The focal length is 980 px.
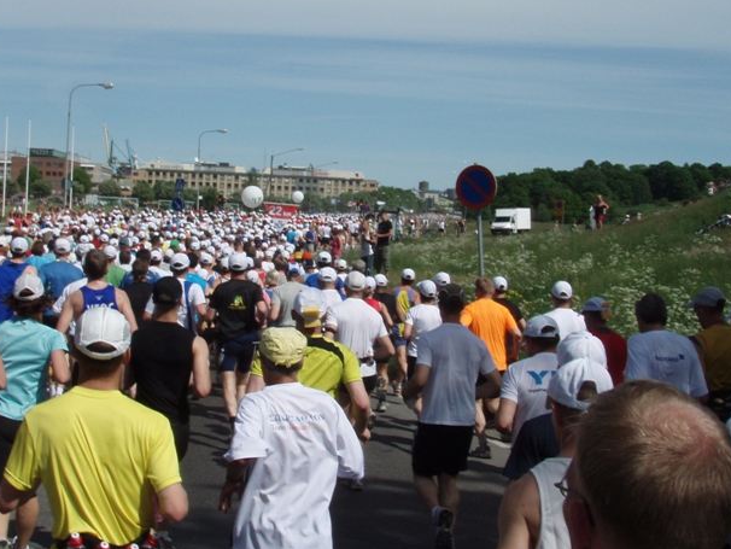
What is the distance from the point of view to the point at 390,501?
8.52 m

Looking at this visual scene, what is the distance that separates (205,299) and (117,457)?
8.00 metres

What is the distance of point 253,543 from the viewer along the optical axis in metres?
4.35

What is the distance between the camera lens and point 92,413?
3.65m

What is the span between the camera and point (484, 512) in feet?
26.9

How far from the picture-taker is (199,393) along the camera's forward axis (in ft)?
22.3

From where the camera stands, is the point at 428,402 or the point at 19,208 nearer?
the point at 428,402

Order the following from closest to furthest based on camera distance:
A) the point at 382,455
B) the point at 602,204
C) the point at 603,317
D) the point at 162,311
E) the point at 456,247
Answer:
the point at 162,311, the point at 603,317, the point at 382,455, the point at 456,247, the point at 602,204

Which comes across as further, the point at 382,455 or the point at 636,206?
the point at 636,206

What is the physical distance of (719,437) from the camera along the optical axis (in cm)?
182

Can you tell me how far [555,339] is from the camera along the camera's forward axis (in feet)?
19.0

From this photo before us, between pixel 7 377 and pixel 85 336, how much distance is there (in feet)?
9.25

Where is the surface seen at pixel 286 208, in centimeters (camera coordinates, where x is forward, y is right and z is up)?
(3566, -288, 242)

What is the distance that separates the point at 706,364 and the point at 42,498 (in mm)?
5562

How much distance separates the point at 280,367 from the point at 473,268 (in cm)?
2544

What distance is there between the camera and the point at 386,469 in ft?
31.7

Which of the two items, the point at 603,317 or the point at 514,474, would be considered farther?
the point at 603,317

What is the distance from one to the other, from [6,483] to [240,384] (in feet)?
23.2

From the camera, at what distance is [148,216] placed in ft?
132

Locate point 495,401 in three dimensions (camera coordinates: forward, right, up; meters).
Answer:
(11.01, 1.43, -1.40)

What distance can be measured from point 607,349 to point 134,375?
3991mm

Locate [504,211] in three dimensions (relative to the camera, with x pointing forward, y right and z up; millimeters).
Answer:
(70763, 9975, 4512)

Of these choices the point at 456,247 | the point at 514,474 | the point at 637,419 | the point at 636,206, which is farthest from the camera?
the point at 636,206
